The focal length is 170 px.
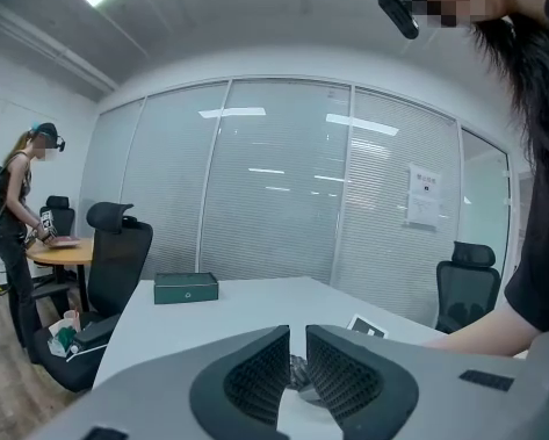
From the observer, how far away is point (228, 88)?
141.7 cm

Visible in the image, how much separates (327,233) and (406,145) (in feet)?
3.23

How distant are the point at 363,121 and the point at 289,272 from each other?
1.32m

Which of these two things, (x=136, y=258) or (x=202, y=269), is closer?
(x=136, y=258)

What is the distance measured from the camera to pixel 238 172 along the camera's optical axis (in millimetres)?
1350

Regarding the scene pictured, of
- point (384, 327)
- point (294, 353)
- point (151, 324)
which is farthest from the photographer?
point (384, 327)

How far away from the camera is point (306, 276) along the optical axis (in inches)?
43.93

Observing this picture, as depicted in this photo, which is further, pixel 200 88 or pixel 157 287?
pixel 200 88

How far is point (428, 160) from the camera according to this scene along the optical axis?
43.50 inches

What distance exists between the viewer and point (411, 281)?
1071 mm

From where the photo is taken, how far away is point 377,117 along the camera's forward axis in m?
1.20

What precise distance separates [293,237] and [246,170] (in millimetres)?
623

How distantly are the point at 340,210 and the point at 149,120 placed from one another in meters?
2.06

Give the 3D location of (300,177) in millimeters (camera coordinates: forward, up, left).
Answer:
(1272, 318, -183)

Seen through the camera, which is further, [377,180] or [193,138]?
[193,138]

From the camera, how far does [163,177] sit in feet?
4.80

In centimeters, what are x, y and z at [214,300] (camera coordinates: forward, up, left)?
(62.4, -30.4, 24.0)

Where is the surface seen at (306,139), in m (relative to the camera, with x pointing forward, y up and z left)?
(1.280, 0.616, -0.237)

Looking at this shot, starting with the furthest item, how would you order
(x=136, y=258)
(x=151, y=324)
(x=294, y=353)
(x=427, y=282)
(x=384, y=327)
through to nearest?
(x=427, y=282) > (x=136, y=258) > (x=384, y=327) > (x=151, y=324) > (x=294, y=353)

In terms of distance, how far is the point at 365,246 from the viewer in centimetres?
115.9

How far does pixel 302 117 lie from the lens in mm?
1297

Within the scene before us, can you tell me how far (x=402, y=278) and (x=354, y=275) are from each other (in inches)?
15.72

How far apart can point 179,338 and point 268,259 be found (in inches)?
36.53
